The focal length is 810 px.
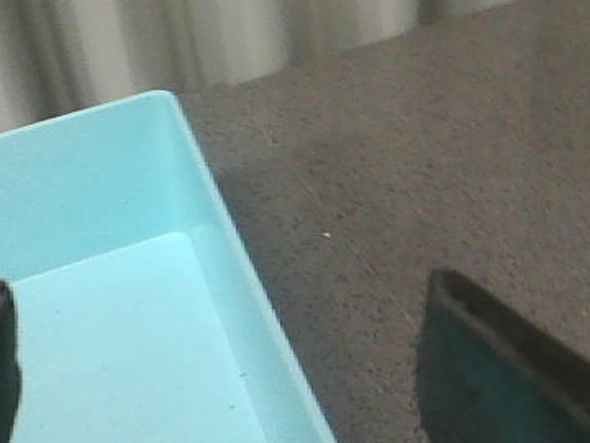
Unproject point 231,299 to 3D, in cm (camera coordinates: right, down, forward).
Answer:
(-3.0, 3.7, 38.4)

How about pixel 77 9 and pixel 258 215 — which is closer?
pixel 258 215

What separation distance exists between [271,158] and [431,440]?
0.464 meters

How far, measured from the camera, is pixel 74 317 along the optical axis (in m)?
0.465

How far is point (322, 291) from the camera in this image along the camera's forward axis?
0.466 metres

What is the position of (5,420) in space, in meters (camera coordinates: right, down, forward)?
(-0.037, 0.026, 0.104)

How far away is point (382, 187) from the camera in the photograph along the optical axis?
1.756 feet

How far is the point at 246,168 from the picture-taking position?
0.568 meters

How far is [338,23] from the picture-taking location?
2.366 ft

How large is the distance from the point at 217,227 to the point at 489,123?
11.00 inches

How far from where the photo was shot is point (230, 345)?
43.4cm

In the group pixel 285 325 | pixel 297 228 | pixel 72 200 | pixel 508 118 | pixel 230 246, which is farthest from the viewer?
pixel 508 118

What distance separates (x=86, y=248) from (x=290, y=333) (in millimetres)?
146

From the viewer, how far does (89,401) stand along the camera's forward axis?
1.368 ft

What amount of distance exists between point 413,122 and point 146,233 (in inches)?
8.43

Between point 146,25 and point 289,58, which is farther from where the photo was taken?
point 289,58

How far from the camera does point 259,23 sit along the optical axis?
66.1 cm

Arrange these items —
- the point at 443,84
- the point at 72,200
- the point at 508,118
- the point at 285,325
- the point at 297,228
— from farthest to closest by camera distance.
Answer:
the point at 443,84 → the point at 508,118 → the point at 297,228 → the point at 72,200 → the point at 285,325

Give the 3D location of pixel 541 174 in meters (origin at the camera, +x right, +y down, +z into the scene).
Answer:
(0.155, -0.031, 0.532)

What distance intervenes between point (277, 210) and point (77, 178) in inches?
5.19

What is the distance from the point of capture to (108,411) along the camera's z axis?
0.411 m

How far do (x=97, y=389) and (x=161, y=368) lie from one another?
0.113 ft

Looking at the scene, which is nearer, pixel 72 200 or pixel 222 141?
pixel 72 200
